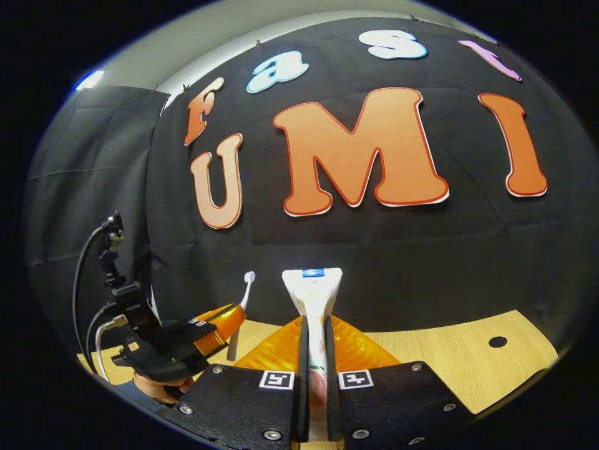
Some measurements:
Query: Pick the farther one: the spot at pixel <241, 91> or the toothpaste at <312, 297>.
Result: the spot at pixel <241, 91>
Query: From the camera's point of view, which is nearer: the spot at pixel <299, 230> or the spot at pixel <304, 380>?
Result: the spot at pixel <304, 380>
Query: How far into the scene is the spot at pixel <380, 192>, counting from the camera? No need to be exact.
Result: 35 cm
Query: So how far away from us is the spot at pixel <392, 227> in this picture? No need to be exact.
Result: 35 cm
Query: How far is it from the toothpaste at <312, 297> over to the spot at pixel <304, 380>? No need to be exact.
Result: 8 cm
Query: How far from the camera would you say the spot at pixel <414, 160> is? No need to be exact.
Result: 31 cm
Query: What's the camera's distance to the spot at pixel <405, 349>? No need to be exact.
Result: 31 cm
